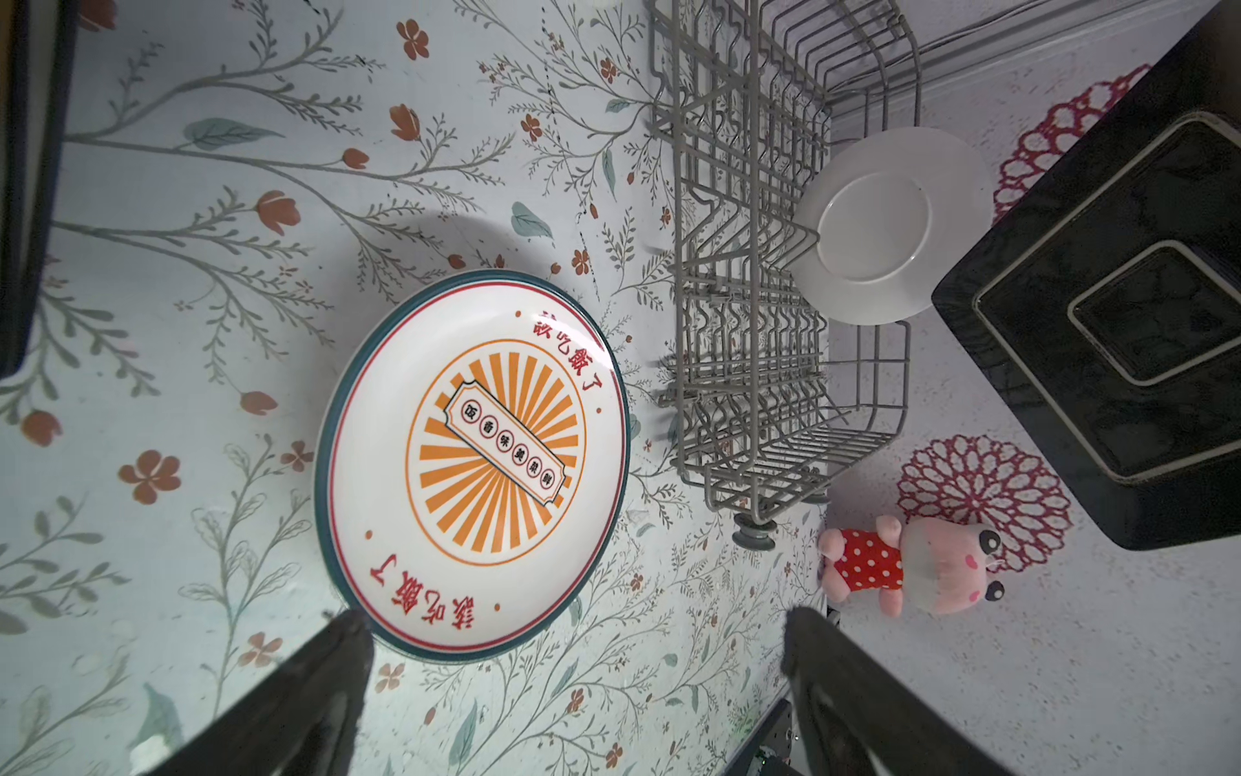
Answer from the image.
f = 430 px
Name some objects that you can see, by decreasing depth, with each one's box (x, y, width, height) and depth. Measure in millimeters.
red lace doily: [898, 435, 174, 137], 575 mm
pink pig figurine: [819, 515, 185, 102], 532 mm
red lace doily: [993, 65, 158, 157], 509 mm
gray metal dish rack: [651, 0, 270, 549], 469 mm
white plate: [792, 127, 200, 198], 396 mm
white plate with orange pattern: [315, 270, 315, 392], 214 mm

